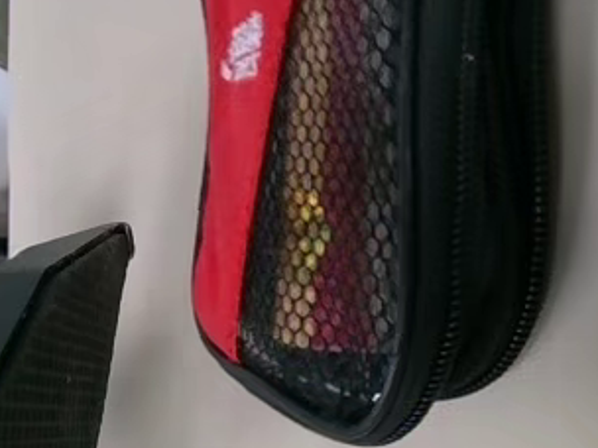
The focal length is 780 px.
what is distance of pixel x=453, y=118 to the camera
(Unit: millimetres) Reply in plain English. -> The distance between the lens and pixel x=453, y=118 is 129 millimetres.
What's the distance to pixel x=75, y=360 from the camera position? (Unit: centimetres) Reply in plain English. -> In this image, the depth of pixel x=75, y=360 is roughly 8.3 centimetres.
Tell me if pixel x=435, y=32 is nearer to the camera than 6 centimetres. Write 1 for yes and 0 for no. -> 0
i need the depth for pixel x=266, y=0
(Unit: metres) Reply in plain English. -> The range from the camera to pixel x=266, y=0 is 0.184 metres.
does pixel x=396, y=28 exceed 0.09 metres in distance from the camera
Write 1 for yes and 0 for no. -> 1
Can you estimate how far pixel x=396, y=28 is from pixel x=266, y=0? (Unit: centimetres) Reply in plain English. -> Measured in 3D, the distance from pixel x=266, y=0 to pixel x=396, y=28 is 6.1 centimetres.
